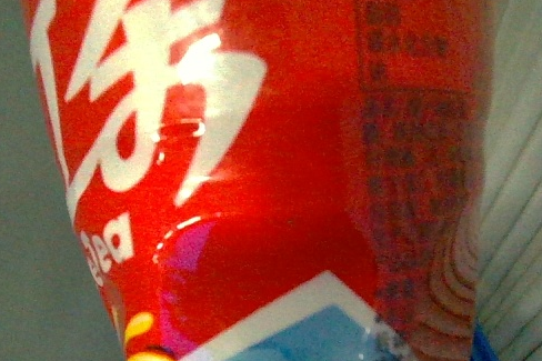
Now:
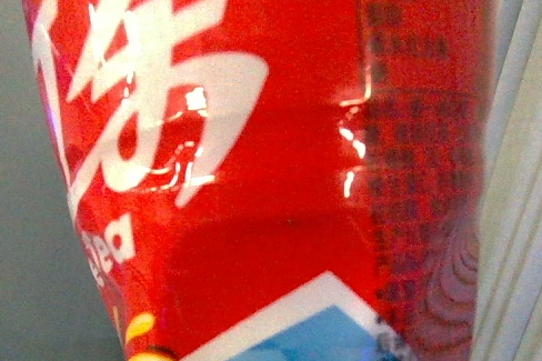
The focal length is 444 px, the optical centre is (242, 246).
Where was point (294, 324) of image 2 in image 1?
moved
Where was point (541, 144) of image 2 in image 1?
out of view
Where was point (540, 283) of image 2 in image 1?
out of view
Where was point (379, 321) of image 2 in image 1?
moved
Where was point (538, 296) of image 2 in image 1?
out of view
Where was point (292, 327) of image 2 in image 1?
moved
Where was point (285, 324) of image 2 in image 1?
moved
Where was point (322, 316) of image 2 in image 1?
moved
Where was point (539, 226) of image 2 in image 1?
out of view
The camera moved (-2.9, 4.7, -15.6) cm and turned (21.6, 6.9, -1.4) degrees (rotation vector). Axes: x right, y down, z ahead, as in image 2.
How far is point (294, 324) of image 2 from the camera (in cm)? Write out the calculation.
Match in image 1: it moved, so can't triangulate
Depth ≈ 5.7 cm
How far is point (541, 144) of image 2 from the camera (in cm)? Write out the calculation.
Match in image 1: out of view, so can't triangulate
Depth ≈ 42.3 cm
